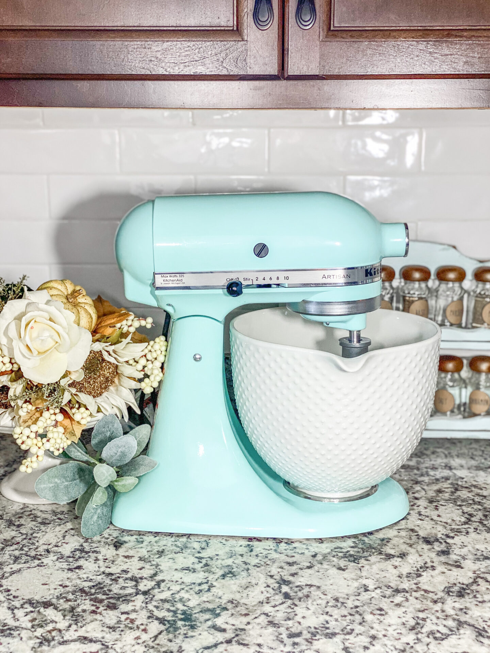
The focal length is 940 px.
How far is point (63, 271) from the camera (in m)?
1.35
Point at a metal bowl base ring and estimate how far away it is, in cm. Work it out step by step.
Pixel: (330, 495)
Opposite edges: (286, 489), (373, 494)
Apparent size = √((373 − 286)² + (494 − 489)²) = 87 px
Physical size ≈ 9.5 cm
Distance = focal length × physical size / apparent size = 940 × 9.5 / 87 = 102.6 cm
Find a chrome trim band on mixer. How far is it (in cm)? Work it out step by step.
Pixel: (269, 279)
Opposite edges: (153, 283), (379, 275)
Apparent size = √((379 − 153)² + (283 − 275)²) = 226 px
Physical size ≈ 23.3 cm
Distance = focal length × physical size / apparent size = 940 × 23.3 / 226 = 96.9 cm
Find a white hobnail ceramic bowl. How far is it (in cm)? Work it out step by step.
Pixel: (334, 398)
Opposite edges: (234, 386), (430, 405)
Apparent size = √((430 − 234)² + (405 − 386)²) = 197 px
Physical size ≈ 20.4 cm
Distance = focal length × physical size / apparent size = 940 × 20.4 / 197 = 97.3 cm
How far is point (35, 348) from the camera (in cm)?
96.9
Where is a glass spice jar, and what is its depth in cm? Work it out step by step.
Pixel: (449, 296)
Opposite edges: (447, 326), (451, 265)
Apparent size = √((451 − 447)² + (326 − 265)²) = 61 px
Physical size ≈ 8.3 cm
Distance = focal length × physical size / apparent size = 940 × 8.3 / 61 = 127.9 cm
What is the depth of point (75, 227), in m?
1.33
